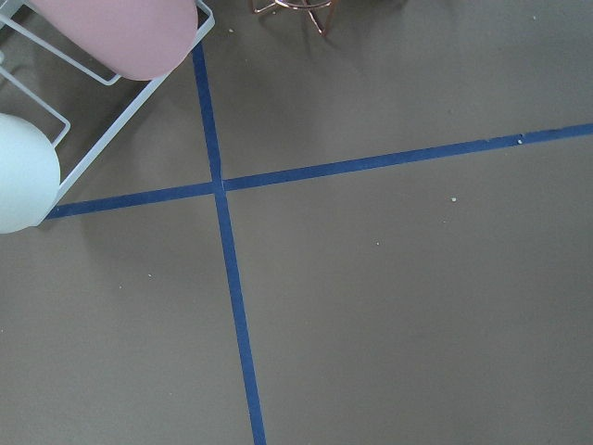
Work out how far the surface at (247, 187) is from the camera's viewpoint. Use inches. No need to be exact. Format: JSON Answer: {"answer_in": 14}
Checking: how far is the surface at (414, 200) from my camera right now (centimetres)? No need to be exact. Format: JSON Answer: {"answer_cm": 36}
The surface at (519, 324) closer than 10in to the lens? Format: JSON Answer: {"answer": false}
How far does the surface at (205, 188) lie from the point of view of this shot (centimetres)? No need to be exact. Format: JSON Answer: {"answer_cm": 35}
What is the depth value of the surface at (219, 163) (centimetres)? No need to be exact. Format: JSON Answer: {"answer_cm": 35}
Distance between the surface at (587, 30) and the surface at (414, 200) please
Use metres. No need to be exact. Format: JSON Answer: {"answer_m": 0.22}
